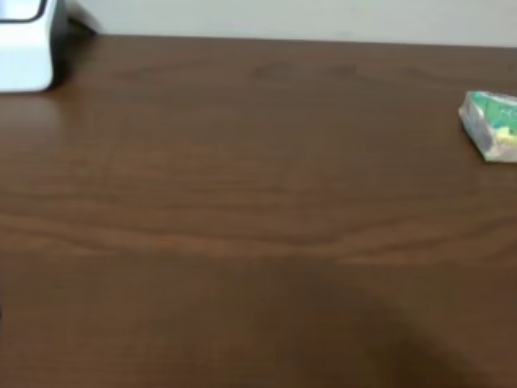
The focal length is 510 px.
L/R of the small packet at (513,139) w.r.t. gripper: Right.
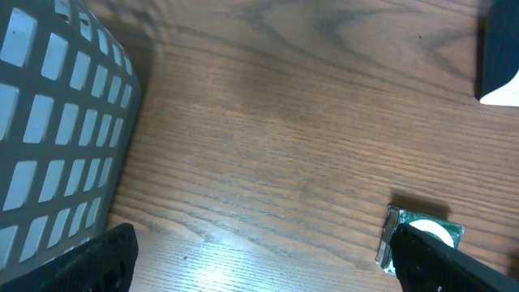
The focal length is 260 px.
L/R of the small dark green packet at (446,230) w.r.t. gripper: Right.
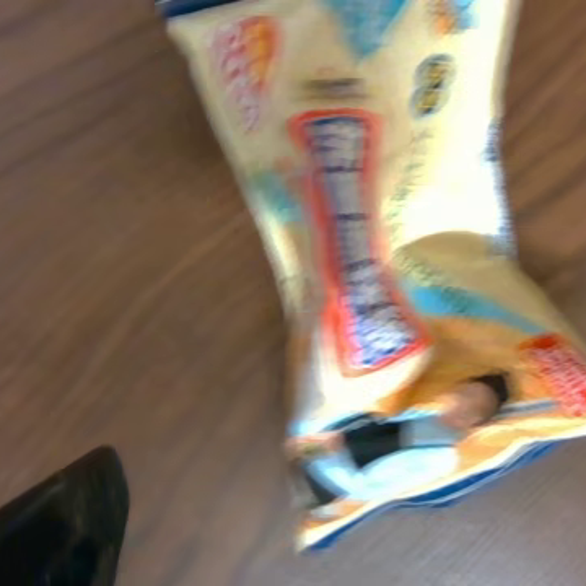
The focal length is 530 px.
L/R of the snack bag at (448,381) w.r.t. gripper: Right.
